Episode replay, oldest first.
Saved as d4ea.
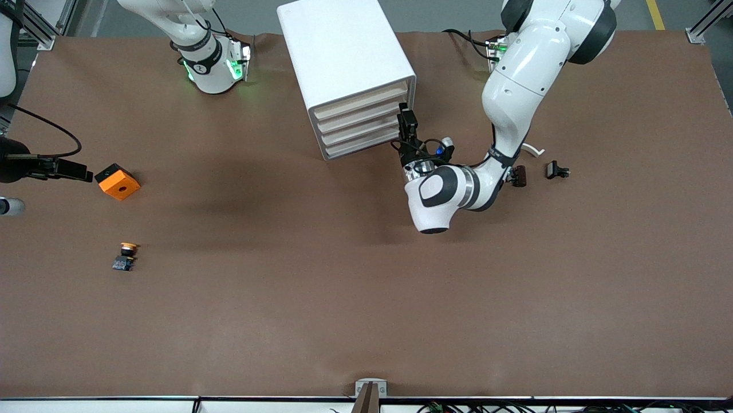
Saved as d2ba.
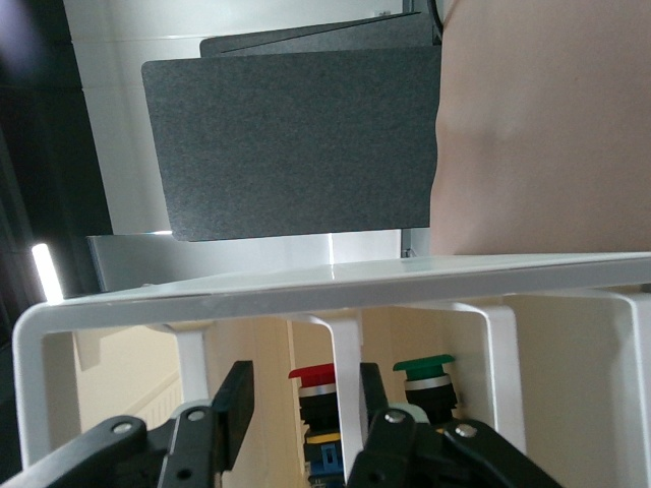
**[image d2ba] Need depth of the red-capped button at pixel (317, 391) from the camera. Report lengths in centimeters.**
Roughly 23.7 cm

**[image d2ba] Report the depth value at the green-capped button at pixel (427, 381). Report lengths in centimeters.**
Roughly 23.3 cm

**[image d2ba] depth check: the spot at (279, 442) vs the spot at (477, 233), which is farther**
The spot at (477, 233)

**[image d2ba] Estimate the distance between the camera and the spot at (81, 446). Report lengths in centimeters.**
Roughly 10.0 cm

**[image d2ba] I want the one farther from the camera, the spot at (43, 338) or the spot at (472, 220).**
The spot at (472, 220)

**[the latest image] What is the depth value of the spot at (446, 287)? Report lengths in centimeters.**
Roughly 16.3 cm

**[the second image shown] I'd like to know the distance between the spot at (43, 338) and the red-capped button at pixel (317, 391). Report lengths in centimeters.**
Roughly 14.4 cm

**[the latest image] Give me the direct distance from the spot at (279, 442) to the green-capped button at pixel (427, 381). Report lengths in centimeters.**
Roughly 12.0 cm

